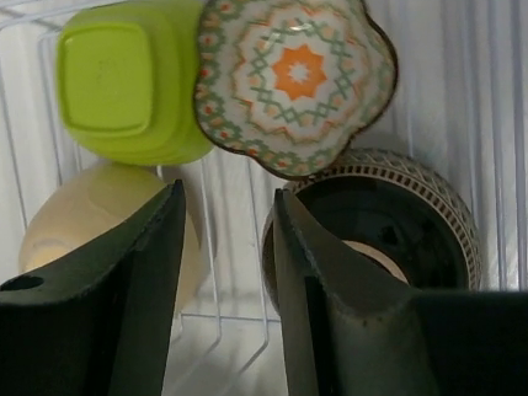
In the picture, would the lime-green bowl at (124, 78) be moved right or left to get to the dark brown bowl at (385, 225)?
A: left B: right
Answer: B: right
Which direction in the image, down or up, should the scalloped patterned bowl at (294, 69) be moved toward the dark brown bowl at (385, 225)?
A: up B: down
Answer: B: down
For the tan-orange bowl at (91, 219) to end up horizontally centred in the image, which way sideways does it need to move?
A: left B: right
Answer: B: right
What horizontal direction, left or right, takes the scalloped patterned bowl at (294, 69) to the lime-green bowl at (124, 78) in this picture?
A: left B: right
Answer: A: left
